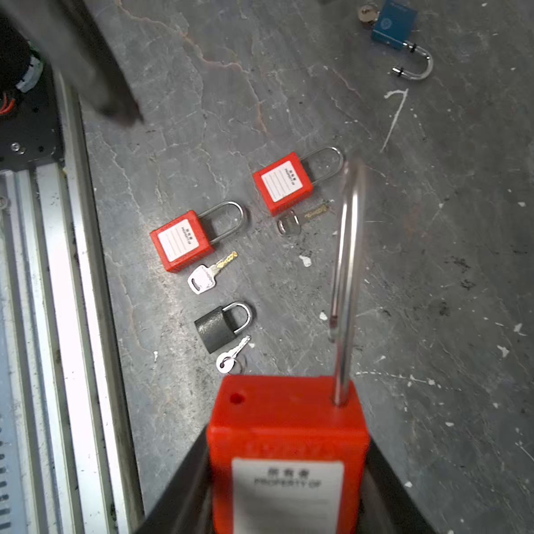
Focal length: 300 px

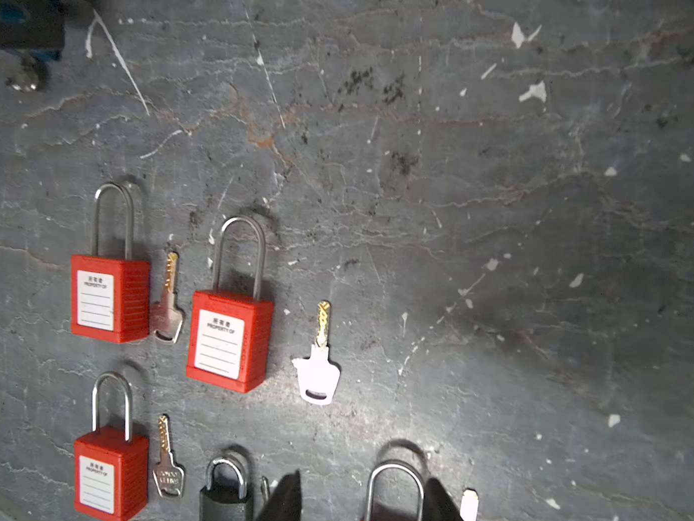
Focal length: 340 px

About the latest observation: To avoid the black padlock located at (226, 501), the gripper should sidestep right.
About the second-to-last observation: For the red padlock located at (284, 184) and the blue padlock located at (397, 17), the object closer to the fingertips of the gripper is the red padlock.
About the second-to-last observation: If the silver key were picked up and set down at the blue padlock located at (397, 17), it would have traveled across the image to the right.
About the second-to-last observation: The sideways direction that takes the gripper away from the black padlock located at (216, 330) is right.
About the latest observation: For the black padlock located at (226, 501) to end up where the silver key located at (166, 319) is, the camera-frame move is 4.1cm to the left, 9.9cm up and 1.0cm forward.
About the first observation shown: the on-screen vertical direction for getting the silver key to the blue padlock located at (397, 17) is up
